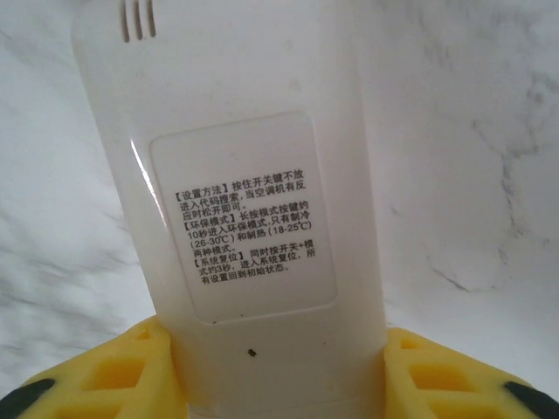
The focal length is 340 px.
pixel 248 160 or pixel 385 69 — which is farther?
pixel 385 69

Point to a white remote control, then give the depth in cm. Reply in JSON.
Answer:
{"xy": [253, 201], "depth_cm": 6.9}

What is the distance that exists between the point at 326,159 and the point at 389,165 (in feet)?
0.346

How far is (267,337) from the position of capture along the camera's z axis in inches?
2.98

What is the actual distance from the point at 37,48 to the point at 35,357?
0.691ft

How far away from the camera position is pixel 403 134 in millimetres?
160

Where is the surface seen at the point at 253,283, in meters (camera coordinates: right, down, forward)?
(-0.005, 0.015, 0.073)

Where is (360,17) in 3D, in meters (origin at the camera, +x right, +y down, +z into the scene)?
(0.040, -0.096, 0.168)

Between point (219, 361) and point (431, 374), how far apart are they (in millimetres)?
45

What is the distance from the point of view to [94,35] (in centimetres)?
6.2

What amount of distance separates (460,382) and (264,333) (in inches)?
1.55

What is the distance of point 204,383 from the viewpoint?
7.9 centimetres

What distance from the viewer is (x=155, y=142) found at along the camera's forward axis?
68 millimetres

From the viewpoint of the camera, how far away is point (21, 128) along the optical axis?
0.238m

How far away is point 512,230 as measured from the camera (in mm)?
146

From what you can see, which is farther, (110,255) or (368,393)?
(110,255)

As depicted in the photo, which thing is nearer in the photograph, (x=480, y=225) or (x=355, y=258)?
(x=355, y=258)

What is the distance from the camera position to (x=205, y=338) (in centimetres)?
7.8
